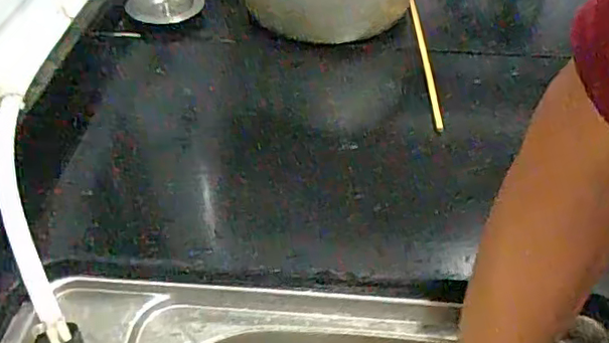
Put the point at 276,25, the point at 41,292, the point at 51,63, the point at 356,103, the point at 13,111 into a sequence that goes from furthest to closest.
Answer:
the point at 356,103
the point at 276,25
the point at 51,63
the point at 13,111
the point at 41,292

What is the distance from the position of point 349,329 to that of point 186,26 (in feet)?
1.235

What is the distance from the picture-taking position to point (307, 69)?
0.655 metres

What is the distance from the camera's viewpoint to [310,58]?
64.6 centimetres

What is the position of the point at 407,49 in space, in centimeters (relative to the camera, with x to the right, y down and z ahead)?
(11.5, -13.6, 66.0)

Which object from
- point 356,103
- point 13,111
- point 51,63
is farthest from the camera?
point 356,103

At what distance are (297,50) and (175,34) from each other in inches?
5.23

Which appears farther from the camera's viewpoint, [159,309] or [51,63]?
[51,63]

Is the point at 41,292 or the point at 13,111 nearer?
the point at 41,292

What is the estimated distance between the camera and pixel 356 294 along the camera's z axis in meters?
0.440

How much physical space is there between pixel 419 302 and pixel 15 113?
1.145 feet

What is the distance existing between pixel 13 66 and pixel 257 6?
231mm

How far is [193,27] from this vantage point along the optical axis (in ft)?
2.111

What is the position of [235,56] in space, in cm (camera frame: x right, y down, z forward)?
(-7.6, -12.5, 65.1)

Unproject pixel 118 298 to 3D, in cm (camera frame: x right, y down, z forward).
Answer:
(-13.9, 9.4, 45.0)

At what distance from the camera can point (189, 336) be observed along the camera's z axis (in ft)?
1.426

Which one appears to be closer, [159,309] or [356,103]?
[159,309]

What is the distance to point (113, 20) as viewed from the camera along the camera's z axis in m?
0.630

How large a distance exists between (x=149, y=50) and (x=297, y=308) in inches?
13.74

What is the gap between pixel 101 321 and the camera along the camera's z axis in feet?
1.436

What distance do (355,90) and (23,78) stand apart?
13.49 inches

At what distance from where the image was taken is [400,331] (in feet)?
1.433

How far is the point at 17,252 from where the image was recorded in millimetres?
432
